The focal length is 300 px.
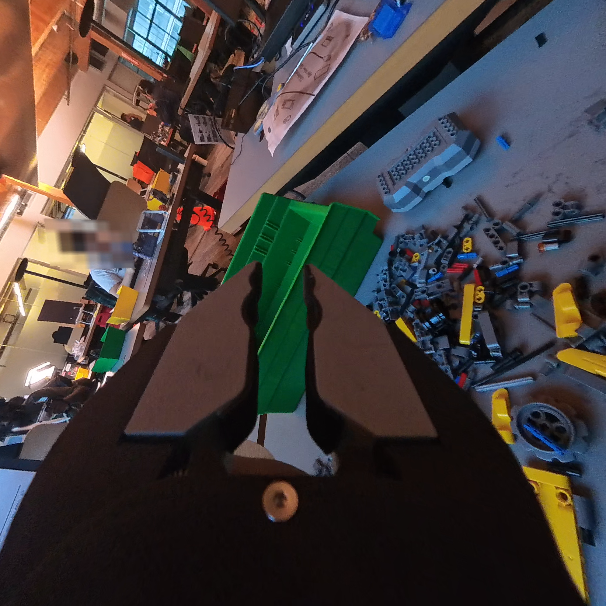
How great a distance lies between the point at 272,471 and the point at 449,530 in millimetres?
305

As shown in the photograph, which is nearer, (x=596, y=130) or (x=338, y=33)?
(x=596, y=130)

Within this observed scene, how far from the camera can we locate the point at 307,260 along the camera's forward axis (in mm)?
326

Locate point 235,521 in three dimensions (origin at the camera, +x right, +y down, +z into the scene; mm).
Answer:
(-11, 35, 48)

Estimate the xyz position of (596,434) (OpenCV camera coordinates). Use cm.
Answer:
(18.0, 8.0, 19.9)

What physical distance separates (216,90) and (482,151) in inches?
132.02

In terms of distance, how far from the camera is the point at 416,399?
0.074 meters

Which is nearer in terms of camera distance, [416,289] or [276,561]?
[276,561]

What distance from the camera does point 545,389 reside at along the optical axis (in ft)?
0.735

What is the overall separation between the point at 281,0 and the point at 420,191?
29.37 inches

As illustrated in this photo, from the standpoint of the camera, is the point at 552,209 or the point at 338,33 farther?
the point at 338,33

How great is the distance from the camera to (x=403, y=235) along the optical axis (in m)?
0.353

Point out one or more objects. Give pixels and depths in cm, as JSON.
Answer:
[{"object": "green bin", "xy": [297, 246], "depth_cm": 53.4}]

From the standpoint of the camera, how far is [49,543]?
0.047m

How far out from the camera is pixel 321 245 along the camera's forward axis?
0.330 m

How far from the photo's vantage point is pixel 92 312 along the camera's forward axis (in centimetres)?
381.8

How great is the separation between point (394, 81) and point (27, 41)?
18.721ft

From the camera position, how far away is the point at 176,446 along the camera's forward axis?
6.2cm
